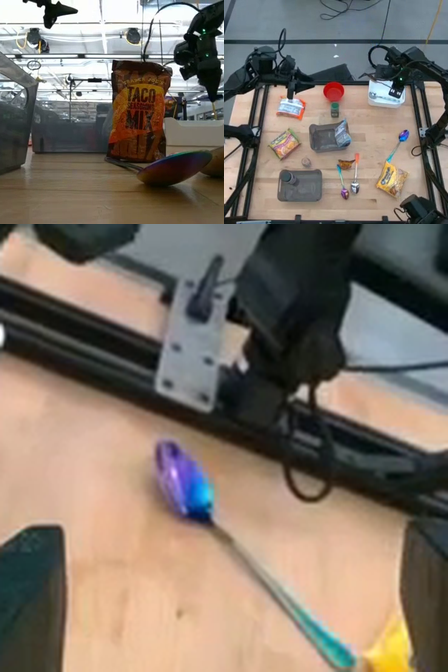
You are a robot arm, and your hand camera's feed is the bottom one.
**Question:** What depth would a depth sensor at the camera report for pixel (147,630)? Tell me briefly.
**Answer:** Approximately 583 mm.

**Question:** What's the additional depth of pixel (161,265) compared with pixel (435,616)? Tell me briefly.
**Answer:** Depth difference is 2517 mm.

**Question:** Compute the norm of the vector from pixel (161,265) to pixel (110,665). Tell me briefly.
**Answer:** Just about 2168 mm.

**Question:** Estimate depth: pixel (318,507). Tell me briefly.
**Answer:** Approximately 748 mm.

